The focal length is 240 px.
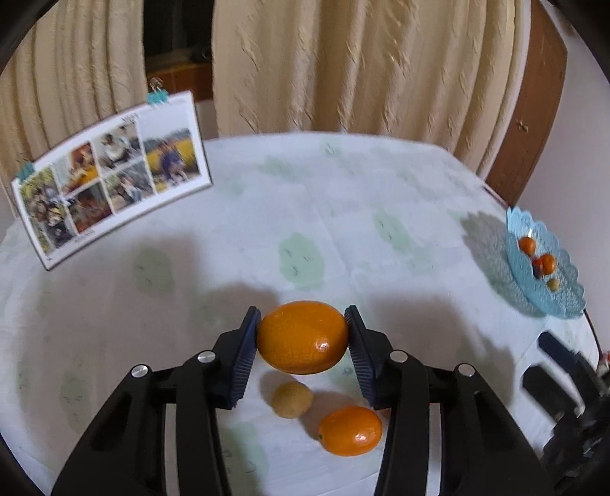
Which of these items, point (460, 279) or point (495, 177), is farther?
point (495, 177)

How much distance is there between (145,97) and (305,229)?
0.548 meters

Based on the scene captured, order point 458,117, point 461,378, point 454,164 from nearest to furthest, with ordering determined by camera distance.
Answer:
point 461,378 → point 454,164 → point 458,117

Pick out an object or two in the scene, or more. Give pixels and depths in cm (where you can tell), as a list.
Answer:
- green-patterned tablecloth [343,214]: 28.7 cm
- photo collage board [111,179]: 21.4 cm
- wooden door [534,115]
- small tan fruit [292,400]: 12.8 cm
- smaller orange [351,430]: 10.8 cm

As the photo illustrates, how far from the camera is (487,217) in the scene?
332mm

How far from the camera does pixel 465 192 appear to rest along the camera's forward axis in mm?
377

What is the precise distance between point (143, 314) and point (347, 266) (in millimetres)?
205

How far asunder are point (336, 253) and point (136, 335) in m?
0.213

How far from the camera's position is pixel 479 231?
29.7cm

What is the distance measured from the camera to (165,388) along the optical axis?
6.1 centimetres

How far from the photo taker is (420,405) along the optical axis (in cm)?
5.2

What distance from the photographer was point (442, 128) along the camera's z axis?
713 mm

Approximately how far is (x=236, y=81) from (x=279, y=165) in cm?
33.8

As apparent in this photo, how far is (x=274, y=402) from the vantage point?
129 mm

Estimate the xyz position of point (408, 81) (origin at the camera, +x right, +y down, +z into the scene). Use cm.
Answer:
(36.7, -59.0, 59.2)

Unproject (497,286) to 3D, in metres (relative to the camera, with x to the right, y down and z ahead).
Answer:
(0.255, 0.046, 0.227)

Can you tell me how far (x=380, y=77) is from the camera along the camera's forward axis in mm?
523

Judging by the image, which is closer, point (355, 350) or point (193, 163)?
point (355, 350)
